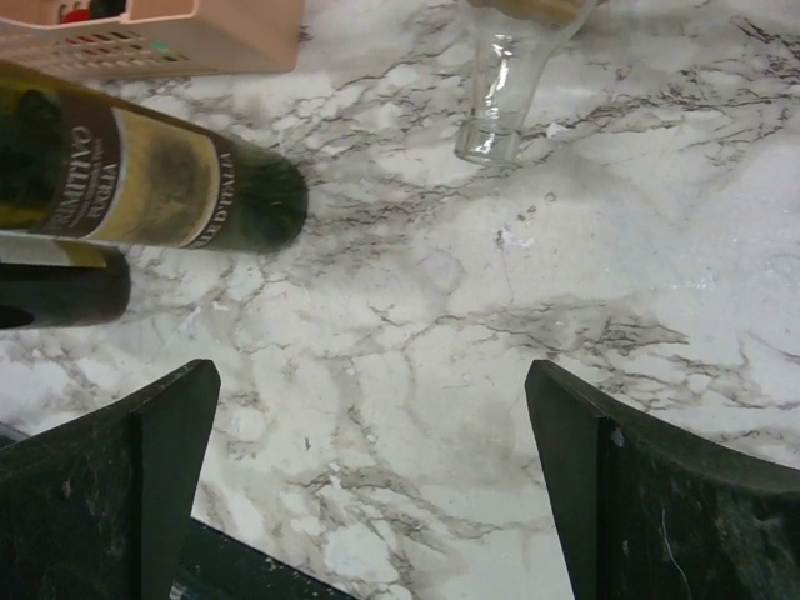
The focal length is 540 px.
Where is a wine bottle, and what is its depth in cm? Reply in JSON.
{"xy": [38, 156], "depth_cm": 22.3}
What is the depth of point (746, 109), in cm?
25.2
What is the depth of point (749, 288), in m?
0.253
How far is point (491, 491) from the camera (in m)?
0.316
